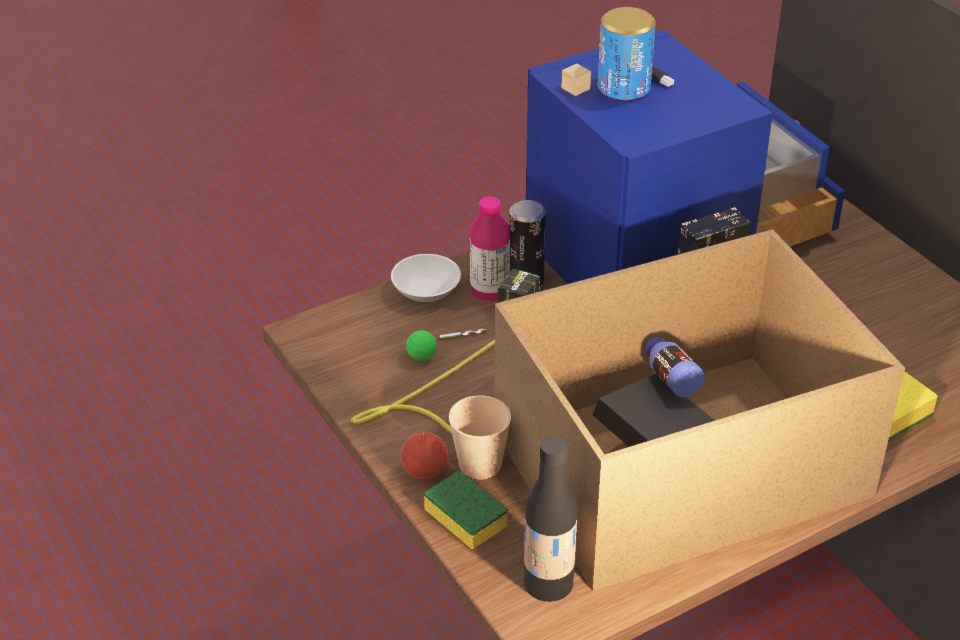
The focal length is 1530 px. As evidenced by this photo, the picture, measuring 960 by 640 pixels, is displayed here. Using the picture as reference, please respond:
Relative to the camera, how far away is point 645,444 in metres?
1.708

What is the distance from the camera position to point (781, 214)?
2.384 m

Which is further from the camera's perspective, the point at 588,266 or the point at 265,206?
the point at 265,206

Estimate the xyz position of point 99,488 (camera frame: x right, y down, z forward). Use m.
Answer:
(-0.741, 0.328, 2.971)

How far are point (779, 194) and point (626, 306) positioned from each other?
39.5 centimetres

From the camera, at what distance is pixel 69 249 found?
356.5 centimetres

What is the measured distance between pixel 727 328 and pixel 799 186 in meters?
0.297

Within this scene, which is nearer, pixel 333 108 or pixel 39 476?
pixel 39 476

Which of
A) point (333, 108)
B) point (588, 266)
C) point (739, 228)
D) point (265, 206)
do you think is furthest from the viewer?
point (333, 108)

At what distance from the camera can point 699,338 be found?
208.0 centimetres

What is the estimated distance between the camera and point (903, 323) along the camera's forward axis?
221.1 cm

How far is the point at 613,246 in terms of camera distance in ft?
6.937

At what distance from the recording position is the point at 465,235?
3601 mm

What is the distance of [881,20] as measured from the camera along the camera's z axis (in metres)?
2.239

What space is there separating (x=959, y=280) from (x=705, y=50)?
82.73 inches

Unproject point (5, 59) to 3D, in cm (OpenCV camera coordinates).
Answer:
(-131.9, -72.4, 424.1)

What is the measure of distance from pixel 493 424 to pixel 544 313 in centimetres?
16.5
